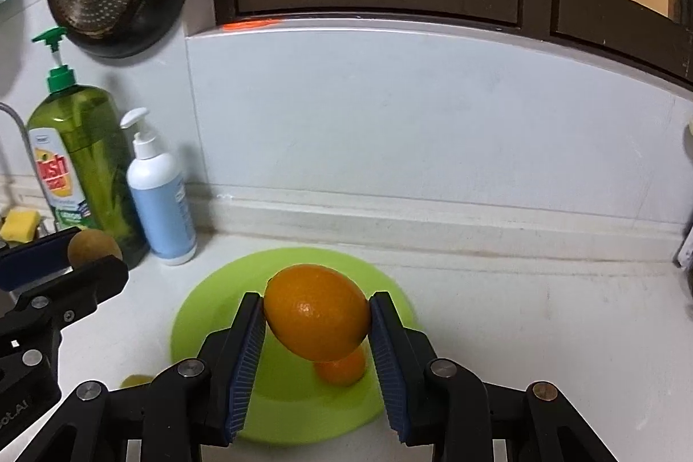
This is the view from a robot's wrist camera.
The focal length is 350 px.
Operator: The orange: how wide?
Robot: approximately 0.037 meters
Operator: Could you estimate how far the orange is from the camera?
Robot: approximately 0.105 meters
